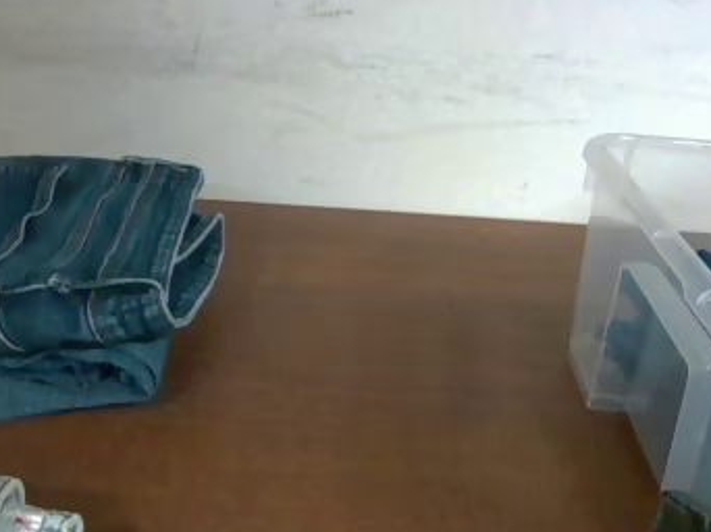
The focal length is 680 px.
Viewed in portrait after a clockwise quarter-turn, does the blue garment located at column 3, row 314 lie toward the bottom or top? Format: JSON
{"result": "top"}

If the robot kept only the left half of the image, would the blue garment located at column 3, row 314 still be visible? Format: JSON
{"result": "yes"}

